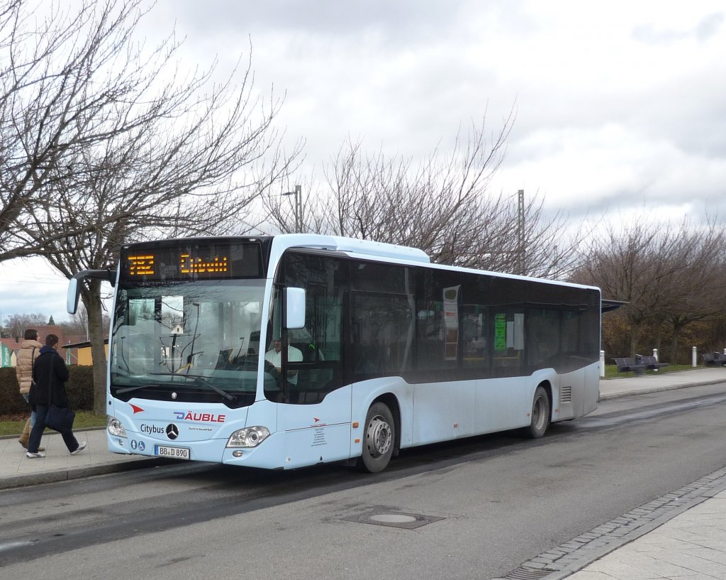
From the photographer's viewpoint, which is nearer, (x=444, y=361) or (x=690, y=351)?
(x=444, y=361)

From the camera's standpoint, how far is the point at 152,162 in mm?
13438

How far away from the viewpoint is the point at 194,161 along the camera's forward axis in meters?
13.8

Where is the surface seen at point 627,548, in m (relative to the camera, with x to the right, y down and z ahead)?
(2.02, 1.97, 6.30)

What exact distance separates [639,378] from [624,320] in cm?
1567

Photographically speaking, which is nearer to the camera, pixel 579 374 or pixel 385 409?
pixel 385 409

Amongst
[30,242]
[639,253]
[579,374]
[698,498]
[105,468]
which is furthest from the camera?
[639,253]

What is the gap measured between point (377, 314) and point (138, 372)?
9.93 feet

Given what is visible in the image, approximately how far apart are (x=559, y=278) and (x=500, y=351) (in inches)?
470

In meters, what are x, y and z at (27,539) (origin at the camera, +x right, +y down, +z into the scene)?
(-2.80, 2.08, 6.89)

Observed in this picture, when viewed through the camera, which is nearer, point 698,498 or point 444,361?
point 698,498

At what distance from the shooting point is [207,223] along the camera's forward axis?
1436 cm

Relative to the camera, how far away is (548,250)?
23.5m

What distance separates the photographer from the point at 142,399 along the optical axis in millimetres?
9547

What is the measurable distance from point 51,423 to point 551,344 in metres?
8.84

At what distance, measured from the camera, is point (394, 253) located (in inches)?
460

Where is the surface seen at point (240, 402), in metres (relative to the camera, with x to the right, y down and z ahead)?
(-1.33, 1.22, 8.95)

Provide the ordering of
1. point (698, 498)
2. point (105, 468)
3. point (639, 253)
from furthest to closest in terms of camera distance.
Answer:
point (639, 253)
point (105, 468)
point (698, 498)

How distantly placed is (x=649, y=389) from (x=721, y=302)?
17.3 m

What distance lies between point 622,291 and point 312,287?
29.8m

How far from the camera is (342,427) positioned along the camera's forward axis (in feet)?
32.3

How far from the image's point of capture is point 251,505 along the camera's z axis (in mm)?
8508

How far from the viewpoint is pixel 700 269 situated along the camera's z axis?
3978 centimetres
